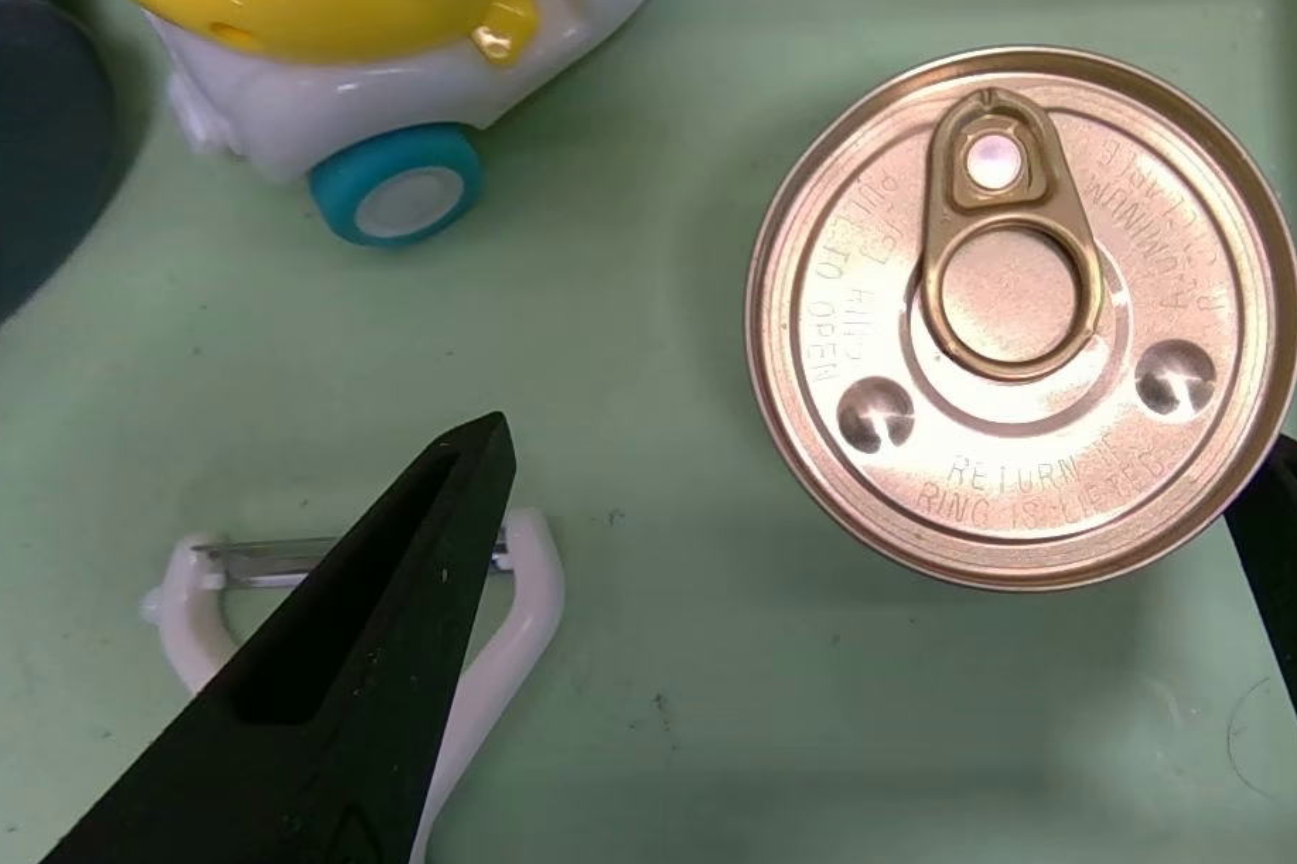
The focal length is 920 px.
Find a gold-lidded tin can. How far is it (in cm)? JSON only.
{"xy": [1027, 272], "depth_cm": 11.3}
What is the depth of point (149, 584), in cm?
15.9
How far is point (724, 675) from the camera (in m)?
0.15
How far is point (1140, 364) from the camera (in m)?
0.11
